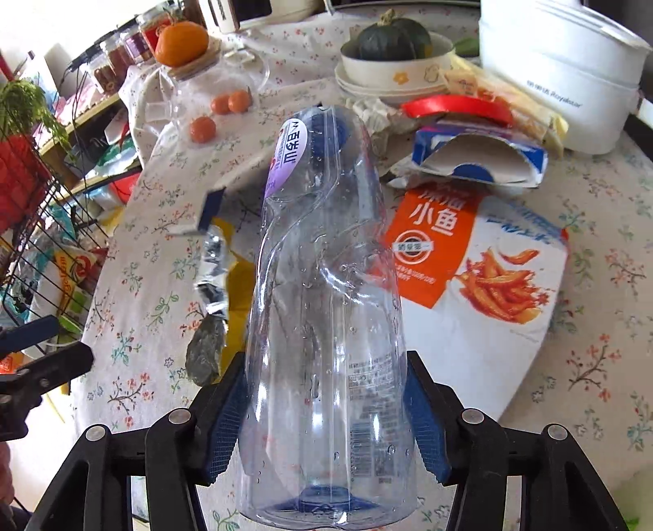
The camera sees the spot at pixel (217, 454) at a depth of 6.5 cm.
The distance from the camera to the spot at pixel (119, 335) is 25.2 cm.
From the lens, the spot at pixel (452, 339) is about 15.6 cm away.
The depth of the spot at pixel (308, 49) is 38.9 cm.
